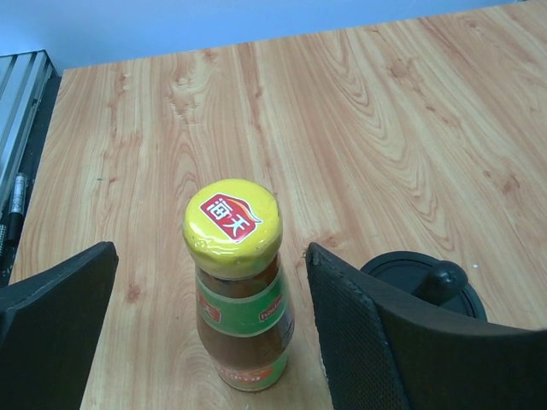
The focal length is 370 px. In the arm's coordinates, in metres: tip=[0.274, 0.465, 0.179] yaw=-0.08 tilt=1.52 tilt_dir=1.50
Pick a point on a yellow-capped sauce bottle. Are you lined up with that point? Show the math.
Yellow-capped sauce bottle: at (233, 222)
Going straight down, the gripper lands at: (206, 250)
Error right in the picture ~ 0.012 m
Error up in the picture ~ -0.009 m (as if seen from straight overhead; perspective puts the point's pixel above the landing spot)
Picture right, in the arm's axes = (cos(yaw), sin(yaw)) = (cos(-0.08), sin(-0.08)) = (0.997, -0.080)
Picture up, in the arm's axes = (-sin(yaw), cos(yaw)) = (0.080, 0.997)
Move = error right * picture right + error up * picture up = 0.012 * (0.997, -0.080) + (-0.009) * (0.080, 0.997) = (0.011, -0.010) m
Goal = tip + move = (0.274, 0.465) + (0.011, -0.010) = (0.285, 0.455) m
Length of the move = sqrt(0.011**2 + (-0.010)**2) = 0.015 m
Lined up (within 0.02 m)? 0.015 < 0.02, so yes
